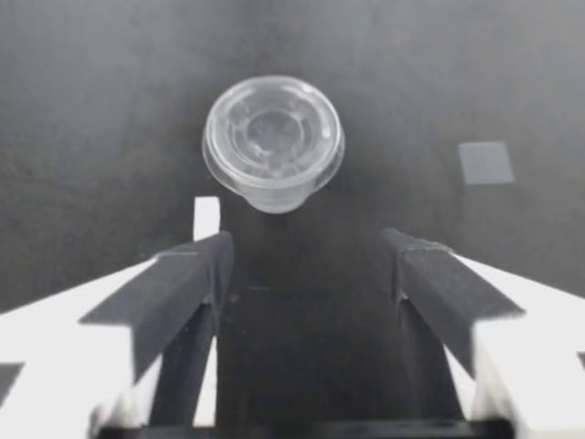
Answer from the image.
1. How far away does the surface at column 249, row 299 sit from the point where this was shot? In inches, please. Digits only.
7.5
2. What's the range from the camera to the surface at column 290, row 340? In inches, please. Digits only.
7.3
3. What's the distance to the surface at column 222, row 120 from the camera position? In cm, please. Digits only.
18.5
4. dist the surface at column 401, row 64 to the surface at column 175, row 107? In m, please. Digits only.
0.091
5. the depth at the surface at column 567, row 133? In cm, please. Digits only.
22.1
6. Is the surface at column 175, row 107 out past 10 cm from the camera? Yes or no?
yes
